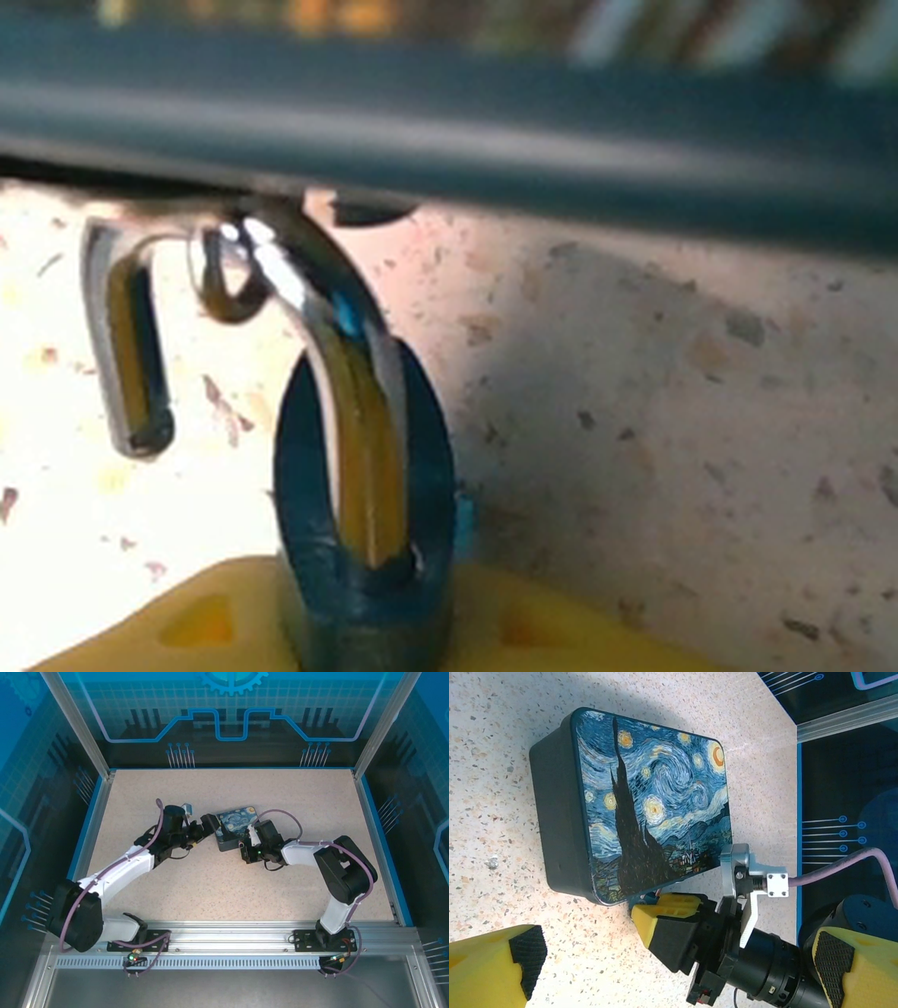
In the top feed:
The scene depth at the padlock at pixel (359, 498) is 7.3 centimeters.
Seen from the camera, pixel (553, 553) lies at a depth of 10.1 centimeters.
In camera coordinates, pixel (483, 255) has a depth of 10.3 centimeters.
Between pixel (836, 666) and pixel (84, 616), the greater distance from the camera belongs to pixel (84, 616).
Seen from the camera, pixel (106, 438) lies at a depth of 11.6 centimeters.
